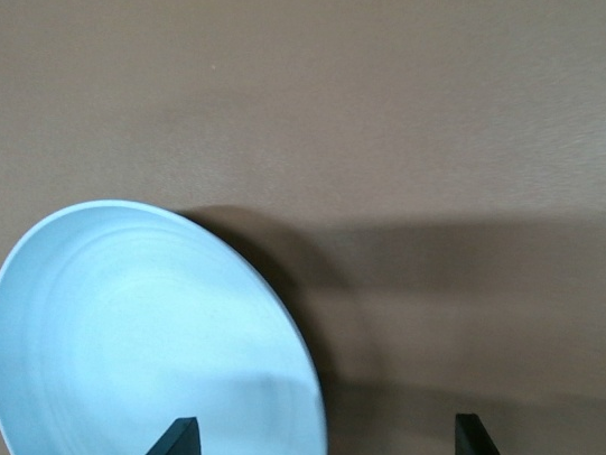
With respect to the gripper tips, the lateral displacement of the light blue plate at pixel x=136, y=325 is 0.108 metres left.
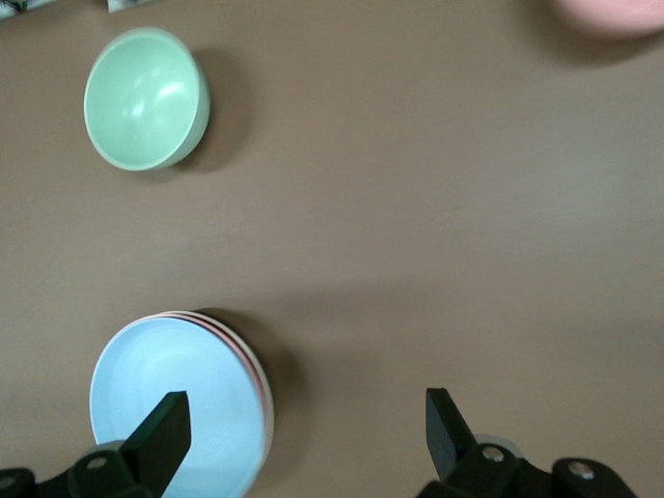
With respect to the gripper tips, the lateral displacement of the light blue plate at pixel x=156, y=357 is 0.166 metres left.
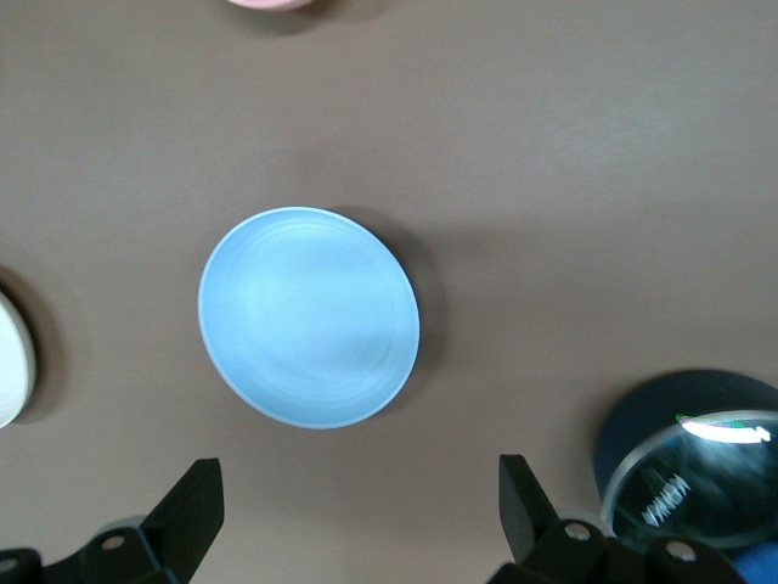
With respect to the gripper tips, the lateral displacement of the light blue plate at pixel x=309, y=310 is 0.061 metres left.
